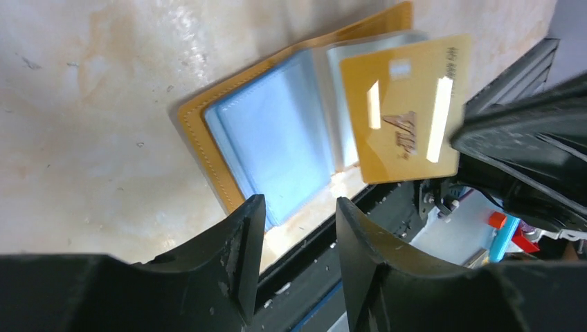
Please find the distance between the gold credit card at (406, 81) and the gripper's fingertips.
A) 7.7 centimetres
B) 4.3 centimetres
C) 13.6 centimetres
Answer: A
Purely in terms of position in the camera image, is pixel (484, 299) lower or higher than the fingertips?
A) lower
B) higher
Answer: A
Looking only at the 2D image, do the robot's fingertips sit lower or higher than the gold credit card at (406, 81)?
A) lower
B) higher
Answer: A
